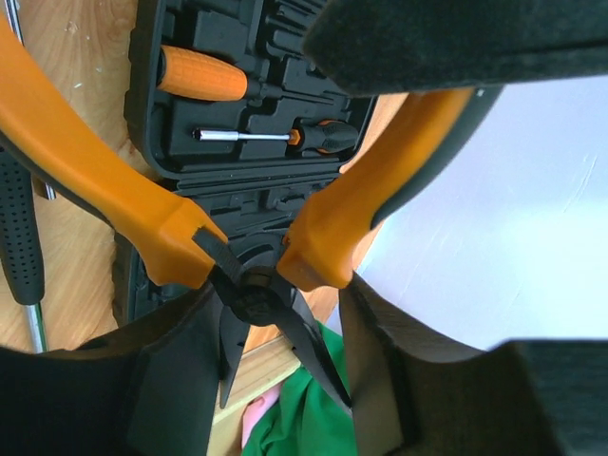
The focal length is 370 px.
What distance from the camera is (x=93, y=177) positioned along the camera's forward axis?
0.288 ft

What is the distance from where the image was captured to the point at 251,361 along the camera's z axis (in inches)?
18.66

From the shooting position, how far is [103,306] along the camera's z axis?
0.276 metres

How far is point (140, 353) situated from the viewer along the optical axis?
6.3cm

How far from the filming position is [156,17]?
182 millimetres

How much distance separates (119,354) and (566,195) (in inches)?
26.75

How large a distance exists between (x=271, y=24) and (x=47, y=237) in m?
0.200

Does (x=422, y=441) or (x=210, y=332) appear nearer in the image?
(x=422, y=441)

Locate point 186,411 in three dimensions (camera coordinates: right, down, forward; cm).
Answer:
(-2.7, 4.4, 8.6)

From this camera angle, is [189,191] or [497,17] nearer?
[497,17]

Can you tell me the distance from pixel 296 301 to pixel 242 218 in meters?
0.240

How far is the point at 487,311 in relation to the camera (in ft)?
1.916

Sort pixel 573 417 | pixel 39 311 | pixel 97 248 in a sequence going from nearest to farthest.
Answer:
1. pixel 573 417
2. pixel 39 311
3. pixel 97 248

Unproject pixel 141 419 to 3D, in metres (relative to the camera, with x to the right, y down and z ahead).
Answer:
(-0.028, 0.034, 0.063)

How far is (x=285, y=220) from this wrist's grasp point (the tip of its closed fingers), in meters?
0.243

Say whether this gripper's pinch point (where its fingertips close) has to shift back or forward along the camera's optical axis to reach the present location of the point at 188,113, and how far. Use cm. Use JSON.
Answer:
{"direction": "forward", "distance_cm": 9.1}

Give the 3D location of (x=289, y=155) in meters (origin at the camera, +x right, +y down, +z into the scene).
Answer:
(-0.011, -0.062, 0.327)

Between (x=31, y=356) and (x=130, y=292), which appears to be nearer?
(x=31, y=356)

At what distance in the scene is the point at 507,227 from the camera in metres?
0.598

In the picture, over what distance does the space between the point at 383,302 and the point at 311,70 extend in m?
0.253

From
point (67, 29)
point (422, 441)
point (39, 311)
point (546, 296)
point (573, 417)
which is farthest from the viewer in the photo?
point (546, 296)

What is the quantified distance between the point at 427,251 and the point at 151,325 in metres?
0.615

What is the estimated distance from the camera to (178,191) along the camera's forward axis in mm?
238

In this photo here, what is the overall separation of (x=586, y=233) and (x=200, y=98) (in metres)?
0.592

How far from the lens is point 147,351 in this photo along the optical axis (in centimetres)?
6.5

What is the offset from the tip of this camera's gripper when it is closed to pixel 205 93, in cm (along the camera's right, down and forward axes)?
(-5.2, -10.0, 7.6)

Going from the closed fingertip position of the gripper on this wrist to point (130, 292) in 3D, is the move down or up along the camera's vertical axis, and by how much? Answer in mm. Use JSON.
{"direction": "down", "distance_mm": 27}
